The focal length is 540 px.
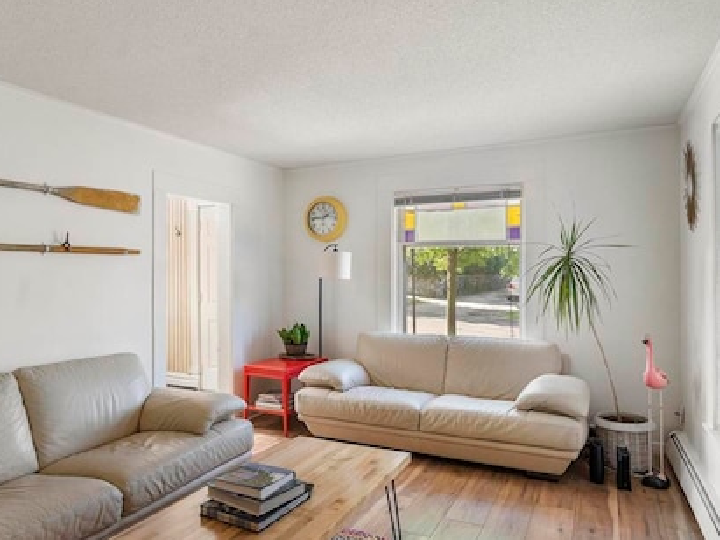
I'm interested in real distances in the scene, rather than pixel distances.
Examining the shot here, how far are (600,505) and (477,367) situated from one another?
127 cm

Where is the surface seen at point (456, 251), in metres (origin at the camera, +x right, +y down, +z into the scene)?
(0.79, -0.15, 4.60)

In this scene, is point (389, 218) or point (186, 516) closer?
point (186, 516)

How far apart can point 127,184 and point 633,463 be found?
3.72 m

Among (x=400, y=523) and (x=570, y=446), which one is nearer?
(x=400, y=523)

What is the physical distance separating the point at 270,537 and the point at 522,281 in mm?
3112

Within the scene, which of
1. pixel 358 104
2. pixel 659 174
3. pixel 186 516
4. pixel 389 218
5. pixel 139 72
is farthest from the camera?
pixel 389 218

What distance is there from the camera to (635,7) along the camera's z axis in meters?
2.21

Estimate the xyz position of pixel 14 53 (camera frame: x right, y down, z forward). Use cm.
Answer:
(-160, -100, 242)

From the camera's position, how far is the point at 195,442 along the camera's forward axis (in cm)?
281

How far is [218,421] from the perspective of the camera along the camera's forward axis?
10.2ft

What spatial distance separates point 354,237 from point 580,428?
244cm

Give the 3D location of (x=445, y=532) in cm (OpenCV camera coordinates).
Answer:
(43, 133, 275)

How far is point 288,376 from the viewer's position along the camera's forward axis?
4.28m

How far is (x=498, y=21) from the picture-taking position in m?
2.27

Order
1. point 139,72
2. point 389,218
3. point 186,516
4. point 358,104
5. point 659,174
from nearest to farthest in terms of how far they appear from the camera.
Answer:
point 186,516
point 139,72
point 358,104
point 659,174
point 389,218

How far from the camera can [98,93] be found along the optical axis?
2985mm

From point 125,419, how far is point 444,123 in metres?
2.76

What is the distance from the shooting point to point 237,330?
4601mm

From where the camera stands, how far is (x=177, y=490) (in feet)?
8.64

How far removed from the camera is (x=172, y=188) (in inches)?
154

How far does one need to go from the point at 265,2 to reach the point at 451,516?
263 centimetres

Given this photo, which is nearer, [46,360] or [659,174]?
[46,360]
